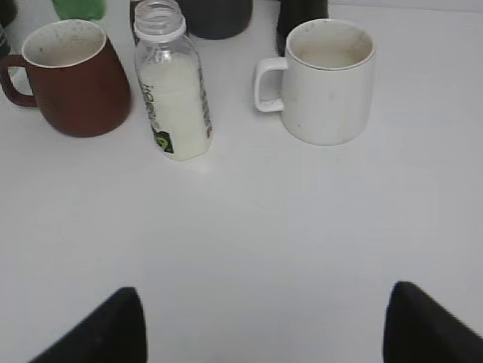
Could you work out how far sideways the hand has to go to line up with the cup at column 324, row 104?
Answer:
For the cup at column 324, row 104: 2.3 inches right.
how much do we translate the arm in the plane normal to the approach direction to target the milk at column 174, row 92
Answer:
2.8 inches left and 0.1 inches up, roughly.
Looking at the image, how far left or right of the fingertips is the bottle at column 167, row 59?
Answer:
Just about 2.9 inches left.
How far above or below the gripper's pointing line is the bottle at column 167, row 59 in the wrist camera image?
Answer:
Go 1.1 inches up.
